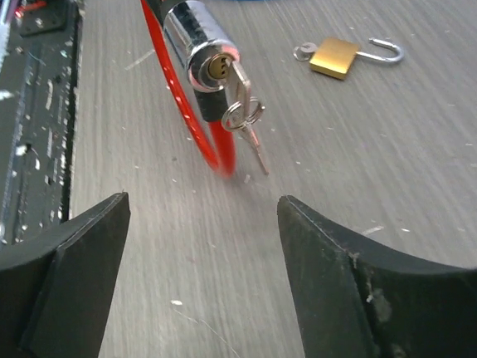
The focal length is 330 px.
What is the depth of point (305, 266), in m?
0.108
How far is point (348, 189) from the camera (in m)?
0.288
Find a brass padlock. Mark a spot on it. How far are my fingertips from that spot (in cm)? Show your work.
Where the fingertips would meet: at (202, 201), depth ≈ 14.9 cm
Brass padlock: at (330, 59), depth ≈ 34.7 cm
Forward = object depth − fingertip depth = 34.7 − 14.9 = 19.8 cm
Right of the fingertips ≈ 13.5 cm
Down from the fingertips ≈ -12.8 cm
Total distance = √(forward² + right² + down²) = √(19.8² + 13.5² + (-12.8)²) = 27.2 cm
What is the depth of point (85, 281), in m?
0.097
